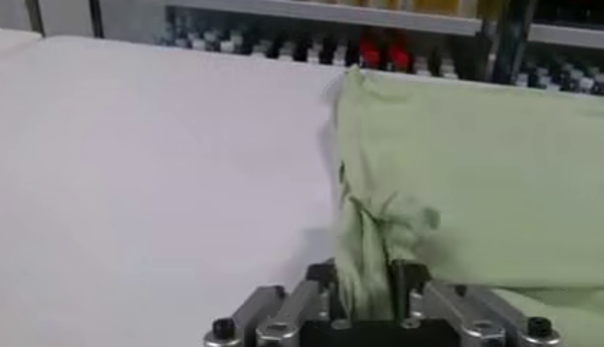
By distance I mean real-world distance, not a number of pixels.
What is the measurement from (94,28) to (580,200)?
1186 millimetres

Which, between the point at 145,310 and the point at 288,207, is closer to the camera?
the point at 145,310

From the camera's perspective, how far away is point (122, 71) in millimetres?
461

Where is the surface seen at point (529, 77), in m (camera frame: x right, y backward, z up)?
(0.637, -1.281, 0.268)

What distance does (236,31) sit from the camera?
1.361m

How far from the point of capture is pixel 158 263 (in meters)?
0.244

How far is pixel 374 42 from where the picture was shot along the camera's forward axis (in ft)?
4.251

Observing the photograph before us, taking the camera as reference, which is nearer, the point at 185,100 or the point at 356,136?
the point at 356,136

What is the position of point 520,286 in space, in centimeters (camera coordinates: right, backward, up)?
(11.5, -24.2, -5.9)

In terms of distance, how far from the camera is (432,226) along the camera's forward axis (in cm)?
27.9

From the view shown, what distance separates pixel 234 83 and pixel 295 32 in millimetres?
1049

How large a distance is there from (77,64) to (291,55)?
2.868ft

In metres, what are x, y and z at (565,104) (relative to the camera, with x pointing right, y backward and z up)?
(0.261, -0.450, 0.068)

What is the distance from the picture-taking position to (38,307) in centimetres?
21.9

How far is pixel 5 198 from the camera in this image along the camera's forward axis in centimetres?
28.5

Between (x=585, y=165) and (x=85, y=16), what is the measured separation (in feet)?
6.594

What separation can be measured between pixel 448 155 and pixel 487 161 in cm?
2.9

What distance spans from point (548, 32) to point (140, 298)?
1163 mm

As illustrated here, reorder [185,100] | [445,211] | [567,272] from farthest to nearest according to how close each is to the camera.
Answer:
[185,100], [445,211], [567,272]

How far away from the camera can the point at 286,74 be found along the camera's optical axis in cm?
48.1

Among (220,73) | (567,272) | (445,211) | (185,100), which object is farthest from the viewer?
(220,73)

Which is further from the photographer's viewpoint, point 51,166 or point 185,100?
point 185,100

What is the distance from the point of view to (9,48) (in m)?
0.498
